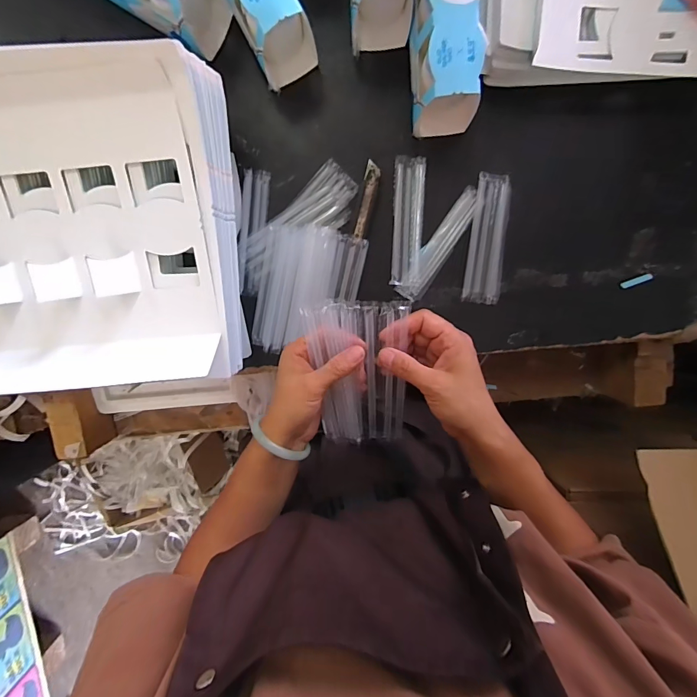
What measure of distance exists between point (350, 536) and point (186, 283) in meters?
0.30

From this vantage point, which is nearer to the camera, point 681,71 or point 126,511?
point 681,71

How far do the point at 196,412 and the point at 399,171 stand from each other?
0.51m

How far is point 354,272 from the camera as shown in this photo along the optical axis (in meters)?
0.48

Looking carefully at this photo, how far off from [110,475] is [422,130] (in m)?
1.31

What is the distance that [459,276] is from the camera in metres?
0.49

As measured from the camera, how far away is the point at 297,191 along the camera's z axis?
0.49 metres

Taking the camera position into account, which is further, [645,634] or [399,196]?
[399,196]

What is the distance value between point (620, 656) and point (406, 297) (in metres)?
0.38

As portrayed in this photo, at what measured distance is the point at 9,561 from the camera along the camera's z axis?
127.0 cm

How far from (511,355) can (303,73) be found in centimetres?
51.9

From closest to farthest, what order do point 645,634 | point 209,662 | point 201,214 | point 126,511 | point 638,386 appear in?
point 645,634 → point 209,662 → point 201,214 → point 638,386 → point 126,511

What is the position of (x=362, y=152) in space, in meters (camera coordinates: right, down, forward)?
(0.018, -0.248, 0.478)

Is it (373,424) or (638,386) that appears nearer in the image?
(373,424)

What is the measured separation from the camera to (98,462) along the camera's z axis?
47.12 inches

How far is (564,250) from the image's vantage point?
49.0 centimetres

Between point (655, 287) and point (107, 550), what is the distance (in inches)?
71.72

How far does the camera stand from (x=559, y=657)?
0.706 ft

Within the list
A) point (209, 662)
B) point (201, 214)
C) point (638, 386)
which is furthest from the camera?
point (638, 386)

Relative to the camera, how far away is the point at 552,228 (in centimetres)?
49.1

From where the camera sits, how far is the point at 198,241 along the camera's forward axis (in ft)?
1.28

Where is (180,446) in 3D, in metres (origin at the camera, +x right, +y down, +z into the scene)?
(-0.517, 0.301, 1.162)

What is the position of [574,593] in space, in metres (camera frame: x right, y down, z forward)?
(0.144, 0.157, 0.241)
